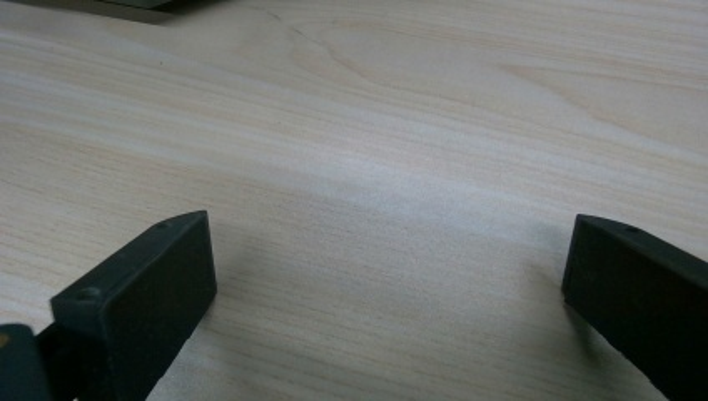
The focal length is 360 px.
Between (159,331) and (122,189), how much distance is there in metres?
0.08

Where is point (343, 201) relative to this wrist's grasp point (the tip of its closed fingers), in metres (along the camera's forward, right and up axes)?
(0.017, -0.012, 0.008)

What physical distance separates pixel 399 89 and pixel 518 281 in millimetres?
91

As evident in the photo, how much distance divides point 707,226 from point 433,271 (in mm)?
100

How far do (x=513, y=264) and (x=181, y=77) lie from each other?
6.04 inches

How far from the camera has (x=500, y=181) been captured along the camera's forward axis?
0.442 feet

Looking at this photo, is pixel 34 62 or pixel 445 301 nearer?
pixel 445 301

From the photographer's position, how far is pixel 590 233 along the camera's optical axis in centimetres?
8.5

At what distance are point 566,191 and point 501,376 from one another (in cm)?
7.2

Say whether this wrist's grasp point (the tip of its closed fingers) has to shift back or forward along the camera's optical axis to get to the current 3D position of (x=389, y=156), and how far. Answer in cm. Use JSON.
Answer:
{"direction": "forward", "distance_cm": 2.7}

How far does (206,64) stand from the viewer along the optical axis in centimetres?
16.2

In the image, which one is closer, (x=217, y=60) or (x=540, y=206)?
(x=540, y=206)

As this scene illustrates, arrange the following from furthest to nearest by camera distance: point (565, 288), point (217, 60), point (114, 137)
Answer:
point (217, 60), point (114, 137), point (565, 288)

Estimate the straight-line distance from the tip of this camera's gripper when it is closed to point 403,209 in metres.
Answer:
0.02

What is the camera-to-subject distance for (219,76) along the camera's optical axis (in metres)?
0.16

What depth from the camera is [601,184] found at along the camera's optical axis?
0.13 metres

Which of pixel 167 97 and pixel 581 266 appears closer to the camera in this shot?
pixel 581 266

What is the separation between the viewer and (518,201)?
0.428 ft

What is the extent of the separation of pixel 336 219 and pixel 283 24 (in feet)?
0.36

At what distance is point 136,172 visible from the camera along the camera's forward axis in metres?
0.13

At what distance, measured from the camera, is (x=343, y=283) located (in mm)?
115

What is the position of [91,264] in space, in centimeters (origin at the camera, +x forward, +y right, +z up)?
(11.7, -8.5, -2.0)

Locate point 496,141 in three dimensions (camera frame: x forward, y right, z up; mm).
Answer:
(143, 57, 24)

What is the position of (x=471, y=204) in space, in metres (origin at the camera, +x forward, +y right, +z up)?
(0.130, 0.043, -0.001)

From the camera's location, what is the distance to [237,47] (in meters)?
0.17

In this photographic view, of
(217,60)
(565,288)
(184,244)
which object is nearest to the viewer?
(184,244)

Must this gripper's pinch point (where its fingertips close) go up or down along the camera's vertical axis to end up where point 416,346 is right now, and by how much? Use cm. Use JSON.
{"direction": "down", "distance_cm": 3.4}
